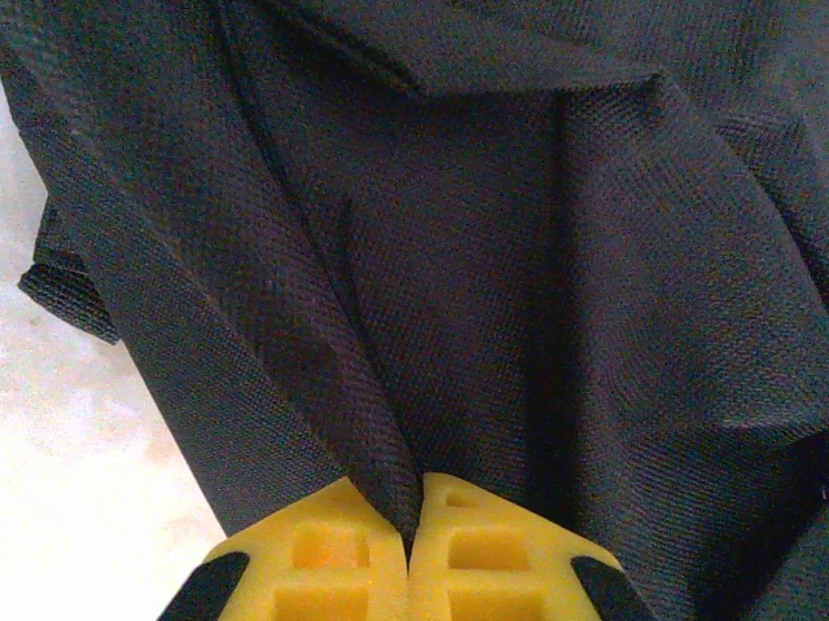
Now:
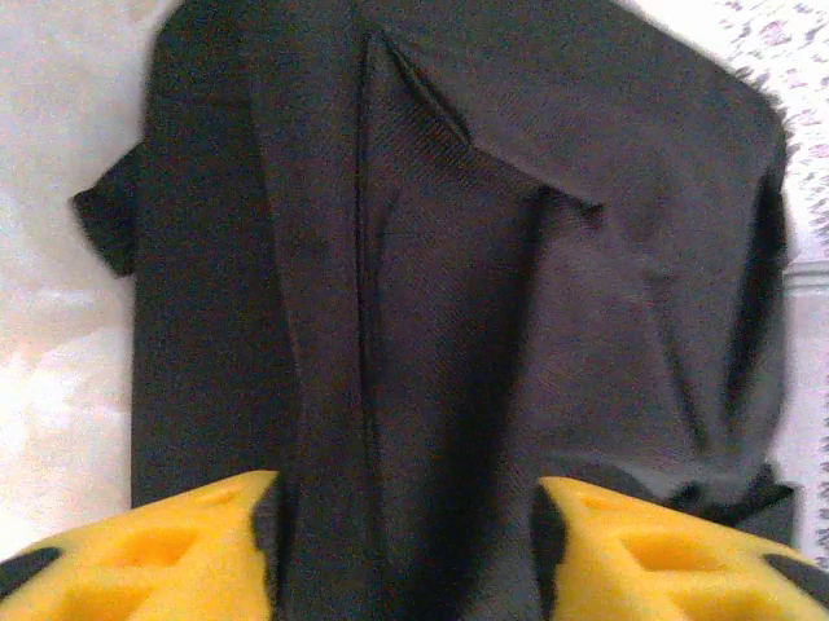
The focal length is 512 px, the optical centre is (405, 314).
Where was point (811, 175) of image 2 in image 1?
out of view
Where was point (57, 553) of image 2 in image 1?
on the gripper
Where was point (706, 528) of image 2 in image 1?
on the gripper
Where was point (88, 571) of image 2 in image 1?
on the gripper
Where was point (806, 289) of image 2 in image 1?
out of view
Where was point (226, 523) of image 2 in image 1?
on the gripper
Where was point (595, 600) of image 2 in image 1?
on the gripper
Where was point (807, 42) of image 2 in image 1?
out of view
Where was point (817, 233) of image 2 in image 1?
out of view
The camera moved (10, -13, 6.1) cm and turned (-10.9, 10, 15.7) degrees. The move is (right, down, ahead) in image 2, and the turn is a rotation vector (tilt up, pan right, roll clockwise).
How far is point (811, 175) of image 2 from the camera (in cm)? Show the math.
In image 1: out of view, so can't triangulate
Estimated depth ≈ 55.7 cm
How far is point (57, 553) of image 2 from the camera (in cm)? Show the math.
In image 1: it moves with the camera, so can't triangulate
Estimated depth ≈ 6.3 cm
